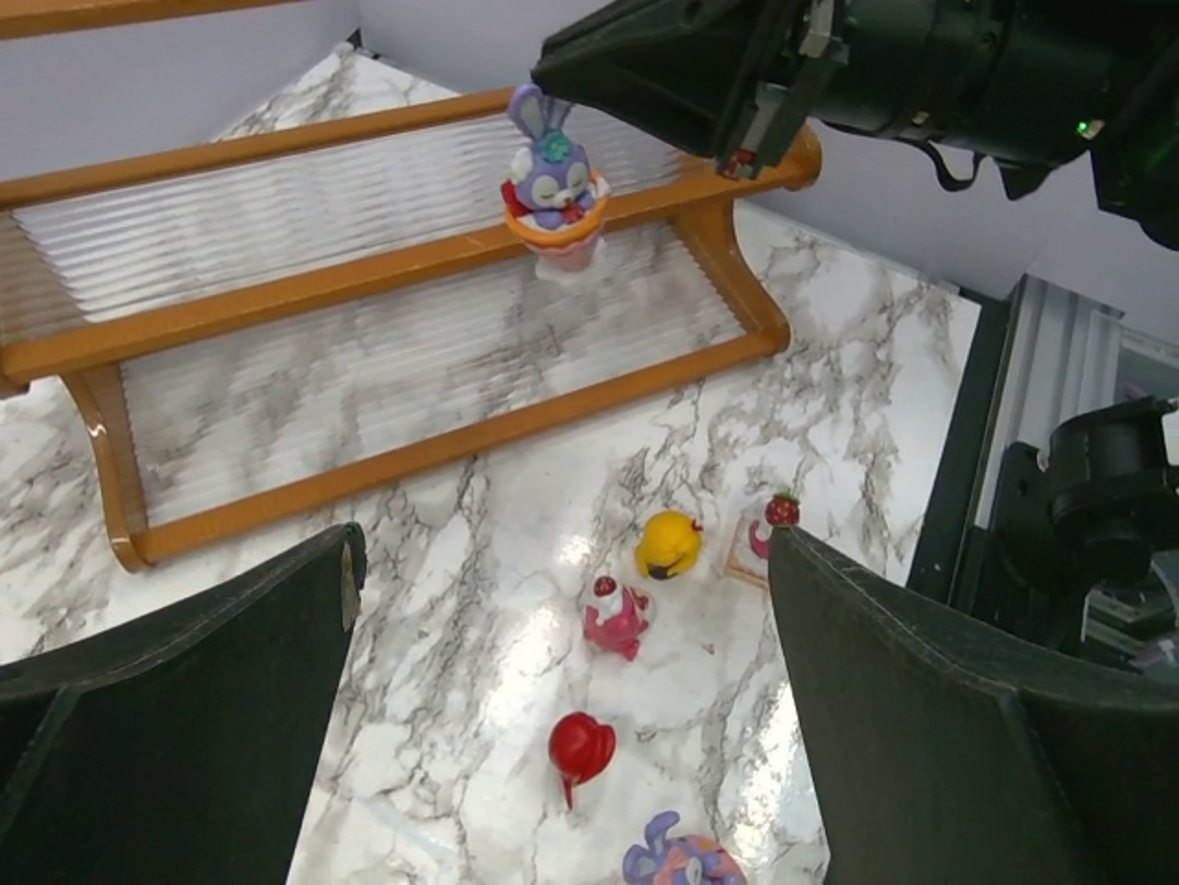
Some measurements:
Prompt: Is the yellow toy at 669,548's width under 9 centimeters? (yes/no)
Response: Yes.

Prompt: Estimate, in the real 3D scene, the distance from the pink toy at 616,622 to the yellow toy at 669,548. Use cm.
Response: About 6 centimeters apart.

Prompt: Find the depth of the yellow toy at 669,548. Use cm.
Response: It's about 45 centimeters away.

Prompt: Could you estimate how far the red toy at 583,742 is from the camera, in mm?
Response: The red toy at 583,742 sits about 386 millimeters away.

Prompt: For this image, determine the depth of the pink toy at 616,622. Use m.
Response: Depth: 0.42 meters.

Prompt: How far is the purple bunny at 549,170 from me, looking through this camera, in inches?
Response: Depth: 13 inches.

